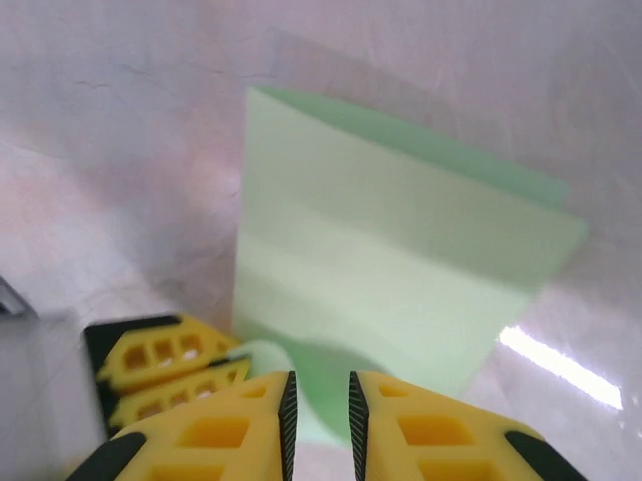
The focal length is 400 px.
> Find the distance between the spot at (193, 139) and the camera. Use centimetres. Just the number.
17
> I want to know how far the spot at (262, 419) is from the camera. Use centimetres. Just the number.
7
> Could you estimate how far the spot at (121, 163) is from the camera? Use centimetres. Just the number.
20
> Checking: how far is the spot at (125, 346) from my camera right now? Use centimetres. Just the number.
15
> Farther one, the spot at (118, 90) or the spot at (493, 162)?
spot at (118, 90)
> Work out how far the spot at (125, 68) is from the camera's viewpoint. Use centimetres. Just the number.
17
> Taking depth into account, what's the distance between the spot at (121, 163) and the spot at (493, 162)? Use centimetres. Just the number.
18
> How long would a straight line from the spot at (125, 68) to the spot at (193, 139) be? Use centimetres. Just the number.
5
